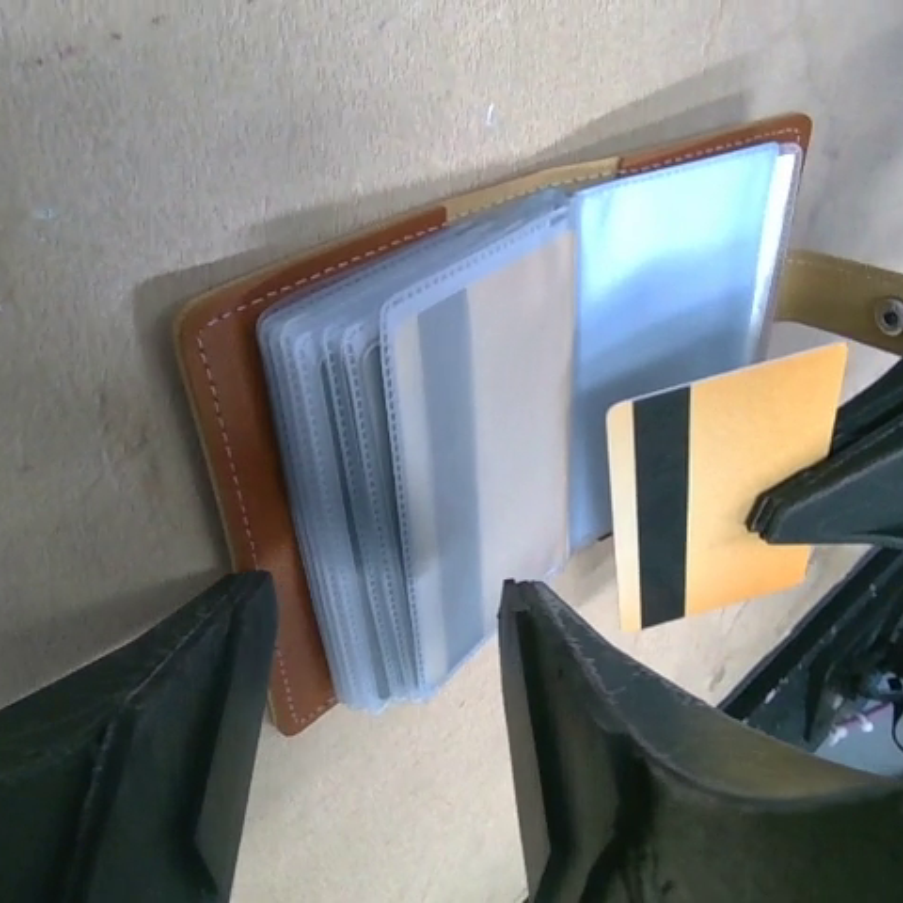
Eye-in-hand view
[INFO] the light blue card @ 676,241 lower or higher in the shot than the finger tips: higher
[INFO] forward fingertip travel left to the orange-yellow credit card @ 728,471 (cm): 4.5
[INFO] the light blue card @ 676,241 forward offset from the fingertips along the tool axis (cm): 7.6
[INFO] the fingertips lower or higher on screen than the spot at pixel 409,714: higher
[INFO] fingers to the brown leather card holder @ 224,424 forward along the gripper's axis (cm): 1.2
